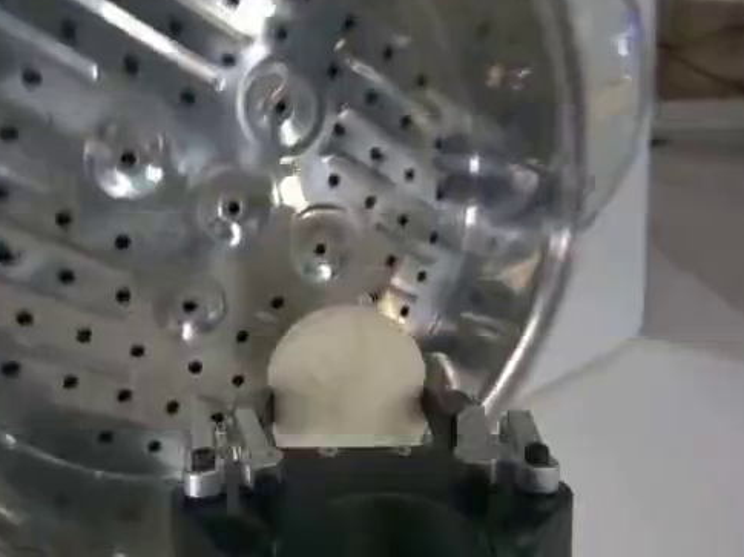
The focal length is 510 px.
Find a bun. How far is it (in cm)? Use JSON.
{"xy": [345, 379], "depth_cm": 20.5}
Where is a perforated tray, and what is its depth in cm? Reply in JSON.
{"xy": [143, 253], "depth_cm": 23.0}
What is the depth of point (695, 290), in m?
0.76
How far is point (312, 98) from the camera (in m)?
0.24
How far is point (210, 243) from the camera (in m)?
0.24
